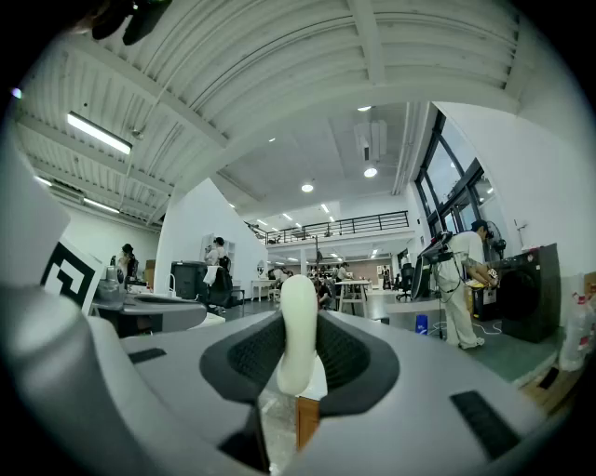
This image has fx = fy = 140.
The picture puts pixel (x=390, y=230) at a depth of 5.52 m.
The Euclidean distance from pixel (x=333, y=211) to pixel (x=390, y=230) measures 3.50 m.
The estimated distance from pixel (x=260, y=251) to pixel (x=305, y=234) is 2.87 m.
